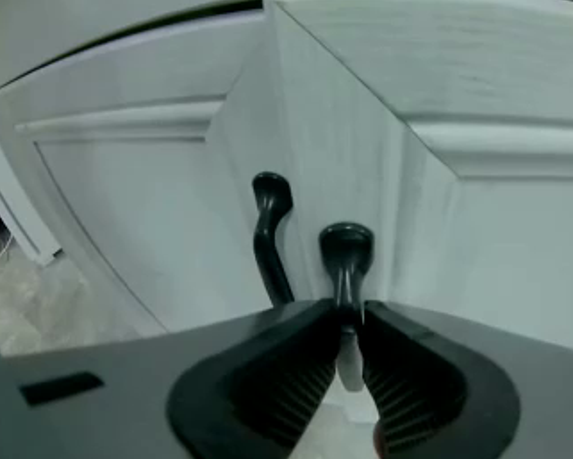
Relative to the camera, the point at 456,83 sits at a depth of 7.6 centimetres.
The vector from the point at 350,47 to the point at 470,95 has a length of 4.9 centimetres.
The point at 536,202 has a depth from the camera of 8.4 centimetres.
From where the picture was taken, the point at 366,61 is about 8.2 centimetres away.
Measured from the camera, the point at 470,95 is 7.6 centimetres away.
